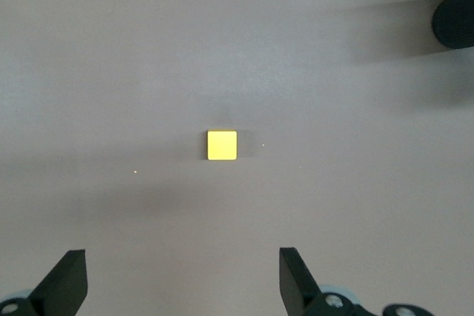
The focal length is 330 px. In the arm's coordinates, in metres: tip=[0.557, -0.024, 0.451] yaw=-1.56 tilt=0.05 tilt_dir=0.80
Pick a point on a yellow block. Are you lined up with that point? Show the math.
Yellow block: pixel (222, 144)
Where the gripper would land: (205, 147)
Offset right in the image ~ 0.031 m
Offset up in the image ~ 0.009 m
Image right, in the arm's axes = (cos(yaw), sin(yaw)) = (cos(-1.56), sin(-1.56)) = (0.011, -1.000)
Image up, in the arm's axes = (-sin(yaw), cos(yaw)) = (1.000, 0.011)
Move = offset right * image right + offset up * image up = 0.031 * (0.011, -1.000) + 0.009 * (1.000, 0.011) = (0.009, -0.031) m
Target = tip + move = (0.557, -0.024) + (0.009, -0.031) = (0.566, -0.055) m
Distance to move = sqrt(0.009**2 + (-0.031)**2) = 0.032 m
Lined up (within 0.02 m)? 0.032 >= 0.02, so no
